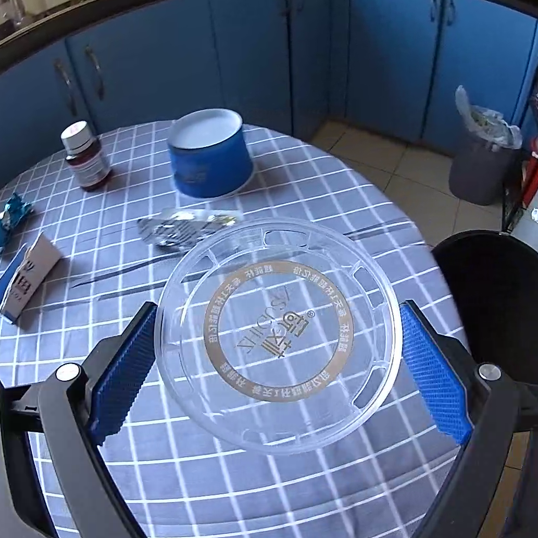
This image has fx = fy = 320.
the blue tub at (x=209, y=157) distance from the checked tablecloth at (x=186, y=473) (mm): 235
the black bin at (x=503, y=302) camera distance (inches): 14
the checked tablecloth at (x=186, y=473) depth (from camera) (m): 0.14
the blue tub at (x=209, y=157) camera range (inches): 10
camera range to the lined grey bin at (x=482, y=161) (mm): 977
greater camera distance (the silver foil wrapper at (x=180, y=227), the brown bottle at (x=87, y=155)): brown bottle
